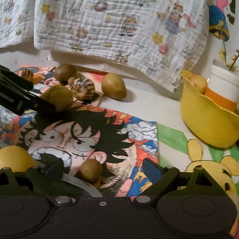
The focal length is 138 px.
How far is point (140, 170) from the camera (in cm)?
17.1
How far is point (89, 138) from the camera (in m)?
0.215
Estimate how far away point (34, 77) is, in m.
0.372
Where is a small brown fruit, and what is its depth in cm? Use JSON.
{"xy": [91, 171], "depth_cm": 15.2}
